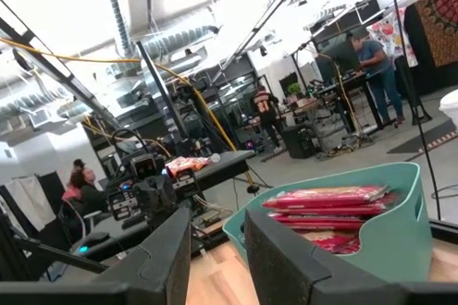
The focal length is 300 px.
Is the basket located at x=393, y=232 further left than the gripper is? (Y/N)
N
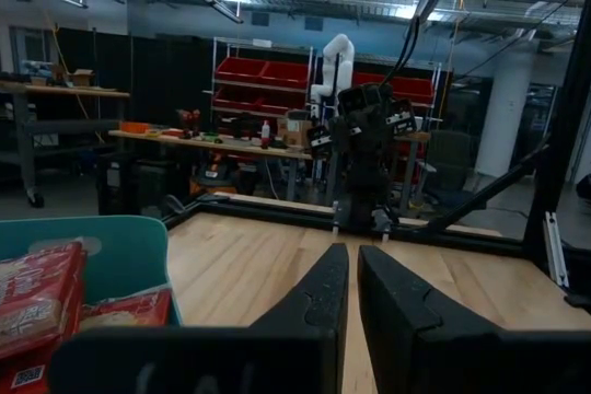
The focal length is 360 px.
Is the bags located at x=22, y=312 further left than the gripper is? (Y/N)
Y
